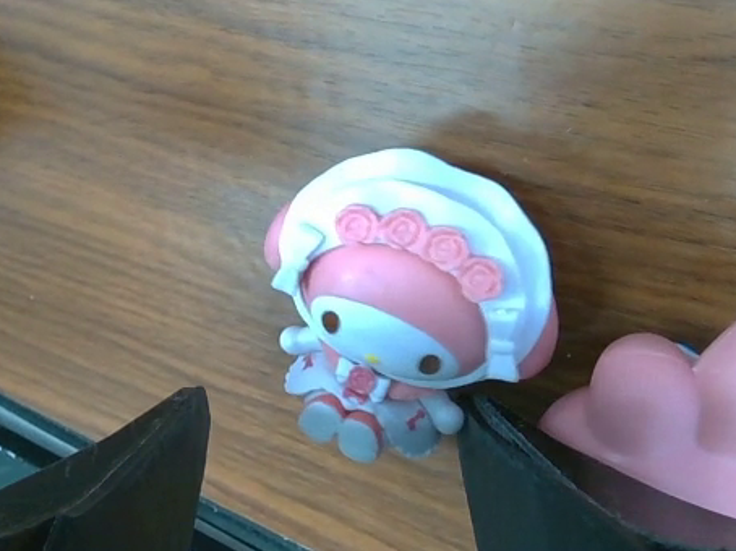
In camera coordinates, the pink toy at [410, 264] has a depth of 10.7 centimeters.
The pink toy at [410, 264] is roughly 4.5 centimeters across.
